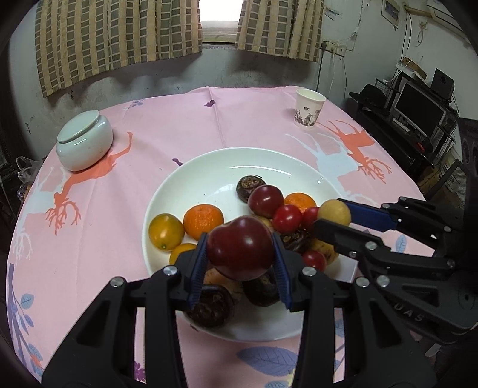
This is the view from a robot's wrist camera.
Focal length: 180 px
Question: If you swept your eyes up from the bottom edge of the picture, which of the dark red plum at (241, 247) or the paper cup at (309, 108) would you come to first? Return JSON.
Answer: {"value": "the dark red plum"}

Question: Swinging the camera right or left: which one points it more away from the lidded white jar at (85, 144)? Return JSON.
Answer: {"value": "right"}

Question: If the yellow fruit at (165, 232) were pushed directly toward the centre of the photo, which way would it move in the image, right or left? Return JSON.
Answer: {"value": "right"}

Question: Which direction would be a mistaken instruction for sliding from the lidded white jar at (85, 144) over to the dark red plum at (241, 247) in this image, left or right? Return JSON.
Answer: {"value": "left"}

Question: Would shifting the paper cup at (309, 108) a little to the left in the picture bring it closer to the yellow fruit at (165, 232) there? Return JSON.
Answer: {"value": "yes"}

